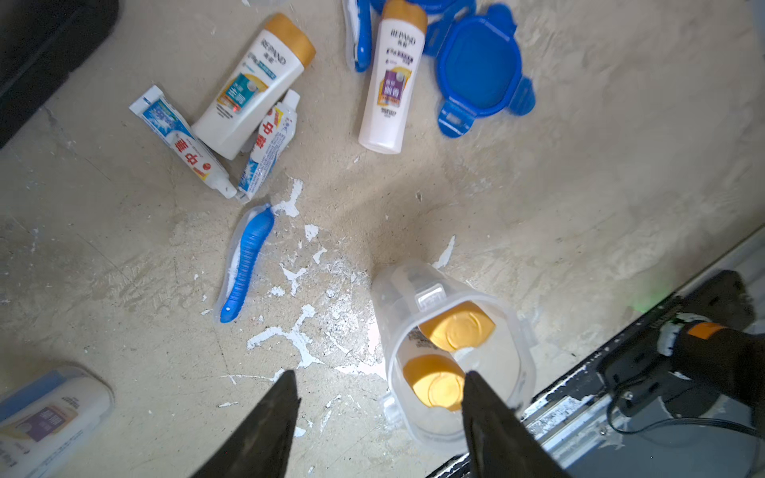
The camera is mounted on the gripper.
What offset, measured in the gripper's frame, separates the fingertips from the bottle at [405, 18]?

Right 2.1cm, up 14.0cm and forward 22.3cm.

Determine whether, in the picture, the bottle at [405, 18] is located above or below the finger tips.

Above.

